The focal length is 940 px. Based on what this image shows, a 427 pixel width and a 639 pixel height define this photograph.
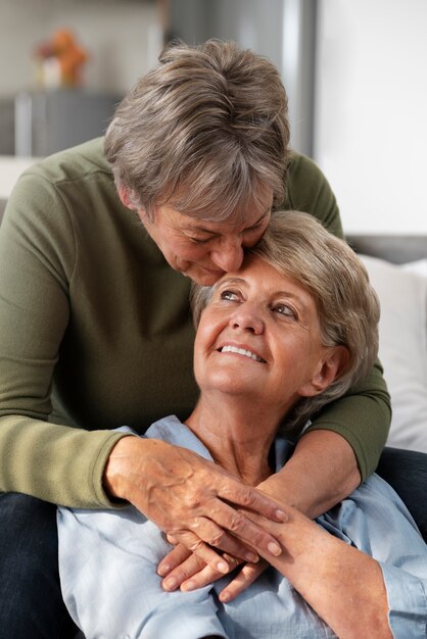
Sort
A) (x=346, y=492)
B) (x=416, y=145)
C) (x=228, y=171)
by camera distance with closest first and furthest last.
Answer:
(x=228, y=171) → (x=346, y=492) → (x=416, y=145)

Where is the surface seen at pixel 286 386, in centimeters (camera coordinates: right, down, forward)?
(13, 12, 164)

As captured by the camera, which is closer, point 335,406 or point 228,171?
point 228,171

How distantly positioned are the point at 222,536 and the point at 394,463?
0.54 m

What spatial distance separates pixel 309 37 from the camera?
480 cm

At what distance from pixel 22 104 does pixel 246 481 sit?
16.8 ft

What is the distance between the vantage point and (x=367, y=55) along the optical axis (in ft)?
14.7

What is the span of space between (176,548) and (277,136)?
670 millimetres

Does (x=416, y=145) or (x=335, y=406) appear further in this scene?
(x=416, y=145)

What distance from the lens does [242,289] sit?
5.41 feet

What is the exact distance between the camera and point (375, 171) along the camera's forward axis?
14.5 ft

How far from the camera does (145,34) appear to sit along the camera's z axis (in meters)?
6.70

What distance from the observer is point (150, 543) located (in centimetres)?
149

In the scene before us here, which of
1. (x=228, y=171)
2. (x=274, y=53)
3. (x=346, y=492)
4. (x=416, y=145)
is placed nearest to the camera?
(x=228, y=171)

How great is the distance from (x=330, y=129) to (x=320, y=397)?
3.15 meters

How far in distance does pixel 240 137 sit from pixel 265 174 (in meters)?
0.07

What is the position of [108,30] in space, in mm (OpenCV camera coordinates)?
(-761, -2104, 6840)

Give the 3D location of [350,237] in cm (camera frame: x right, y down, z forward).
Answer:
(49, -29, 336)

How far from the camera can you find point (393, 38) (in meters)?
4.33

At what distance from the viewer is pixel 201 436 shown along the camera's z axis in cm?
169

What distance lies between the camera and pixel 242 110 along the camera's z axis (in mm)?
1448

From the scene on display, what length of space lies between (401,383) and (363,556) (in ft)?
3.95
